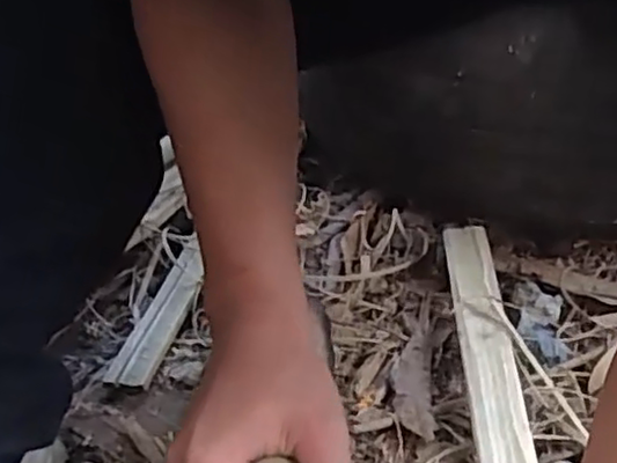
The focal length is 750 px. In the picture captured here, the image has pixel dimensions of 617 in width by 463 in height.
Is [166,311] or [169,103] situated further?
[166,311]

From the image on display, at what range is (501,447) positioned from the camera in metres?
0.426

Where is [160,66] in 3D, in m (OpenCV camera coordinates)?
(-0.079, -0.088, 0.401)

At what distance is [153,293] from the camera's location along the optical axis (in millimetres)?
634

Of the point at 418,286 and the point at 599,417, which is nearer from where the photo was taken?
the point at 599,417

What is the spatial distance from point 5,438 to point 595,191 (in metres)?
0.432

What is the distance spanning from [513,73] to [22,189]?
340mm

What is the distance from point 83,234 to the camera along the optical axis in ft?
1.579

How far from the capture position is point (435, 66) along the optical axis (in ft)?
1.842

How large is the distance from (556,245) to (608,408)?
13.86 inches

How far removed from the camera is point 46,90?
0.480 m

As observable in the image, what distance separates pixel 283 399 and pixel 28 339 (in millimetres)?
183

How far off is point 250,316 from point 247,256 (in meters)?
0.031

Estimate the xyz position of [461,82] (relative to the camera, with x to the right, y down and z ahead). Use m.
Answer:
(0.113, -0.110, 0.550)

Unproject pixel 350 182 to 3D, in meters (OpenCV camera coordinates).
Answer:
(0.040, -0.047, 0.717)

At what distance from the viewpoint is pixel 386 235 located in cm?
65.0

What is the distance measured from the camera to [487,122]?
0.549m

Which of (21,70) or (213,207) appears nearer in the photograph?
(213,207)

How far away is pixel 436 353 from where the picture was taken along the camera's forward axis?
532 millimetres

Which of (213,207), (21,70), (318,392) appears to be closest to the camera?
(318,392)

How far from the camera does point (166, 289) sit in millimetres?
622

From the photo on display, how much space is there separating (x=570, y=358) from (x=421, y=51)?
252 millimetres

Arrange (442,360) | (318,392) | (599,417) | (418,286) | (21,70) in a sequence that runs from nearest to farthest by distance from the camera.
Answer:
(599,417), (318,392), (21,70), (442,360), (418,286)
